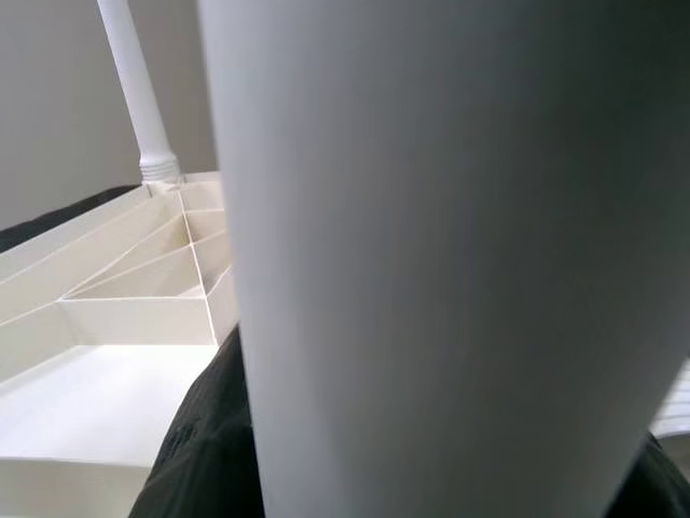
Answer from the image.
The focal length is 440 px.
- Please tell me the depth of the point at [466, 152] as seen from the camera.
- It's 2.0 in away.
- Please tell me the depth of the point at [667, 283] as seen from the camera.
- It's 2.2 in away.
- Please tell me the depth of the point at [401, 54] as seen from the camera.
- It's 1.9 in away.
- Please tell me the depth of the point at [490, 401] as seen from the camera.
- It's 2.4 in away.
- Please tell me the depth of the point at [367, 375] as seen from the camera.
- It's 2.4 in away.
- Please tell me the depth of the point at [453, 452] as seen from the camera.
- It's 2.6 in away.
